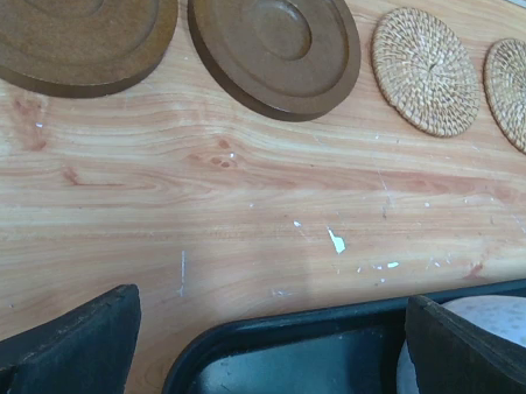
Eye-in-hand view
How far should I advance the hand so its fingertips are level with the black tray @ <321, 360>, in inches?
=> 1.1 inches
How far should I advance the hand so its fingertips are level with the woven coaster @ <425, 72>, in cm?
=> 21.8 centimeters
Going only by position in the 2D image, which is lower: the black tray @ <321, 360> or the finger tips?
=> the black tray @ <321, 360>
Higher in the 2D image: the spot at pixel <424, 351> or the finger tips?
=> the finger tips
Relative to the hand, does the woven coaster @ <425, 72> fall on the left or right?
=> right
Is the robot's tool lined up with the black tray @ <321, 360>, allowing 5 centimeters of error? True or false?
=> false
